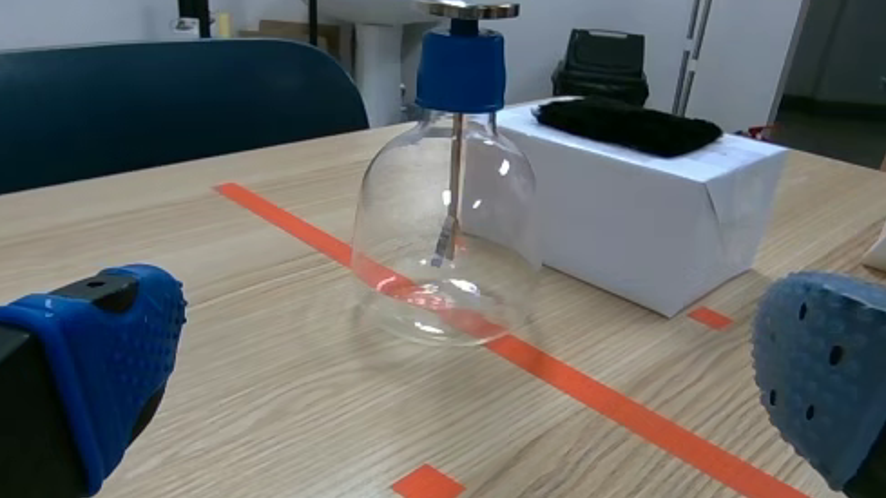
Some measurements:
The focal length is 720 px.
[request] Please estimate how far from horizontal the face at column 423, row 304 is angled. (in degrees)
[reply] 88 degrees
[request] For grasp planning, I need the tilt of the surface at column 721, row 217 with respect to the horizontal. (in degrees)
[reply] 89 degrees
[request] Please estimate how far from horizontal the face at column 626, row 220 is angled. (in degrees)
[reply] 88 degrees
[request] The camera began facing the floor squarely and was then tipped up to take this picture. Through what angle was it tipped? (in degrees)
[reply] 67 degrees
